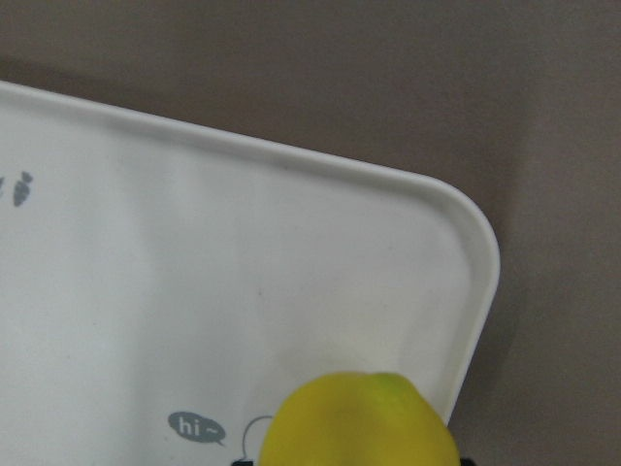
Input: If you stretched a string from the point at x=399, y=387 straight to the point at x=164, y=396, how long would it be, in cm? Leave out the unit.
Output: 11.5
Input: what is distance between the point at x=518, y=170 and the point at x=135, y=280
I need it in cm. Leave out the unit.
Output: 16.0
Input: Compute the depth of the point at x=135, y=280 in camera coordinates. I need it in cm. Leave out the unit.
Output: 19.5
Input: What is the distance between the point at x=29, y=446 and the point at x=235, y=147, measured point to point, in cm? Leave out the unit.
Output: 20.1
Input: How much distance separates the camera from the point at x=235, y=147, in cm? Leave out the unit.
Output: 16.7
